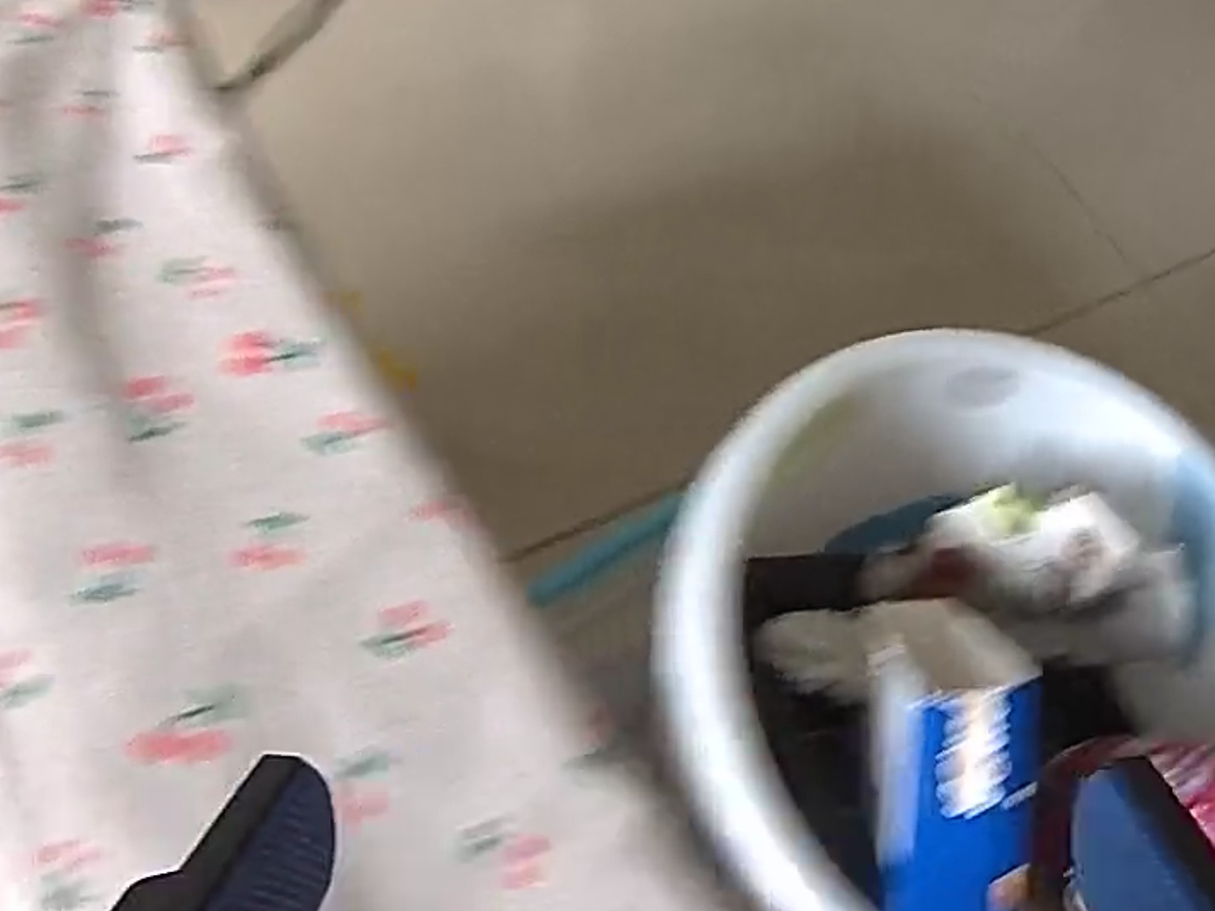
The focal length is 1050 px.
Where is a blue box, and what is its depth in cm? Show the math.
Position in the image: (956, 687)
Opposite edges: (876, 779), (1038, 770)
Span in the image = sqrt((1038 - 876)**2 + (779 - 770)**2) = 162 px
Actual span ~ 3.2 cm
Distance from the camera = focal length * actual span / span in the image = 1050 * 3.2 / 162 = 20.7 cm
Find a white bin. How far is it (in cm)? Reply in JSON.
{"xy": [890, 424], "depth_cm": 26.4}
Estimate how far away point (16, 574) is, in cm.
17.4
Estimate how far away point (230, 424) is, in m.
0.204
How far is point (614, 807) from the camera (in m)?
0.189
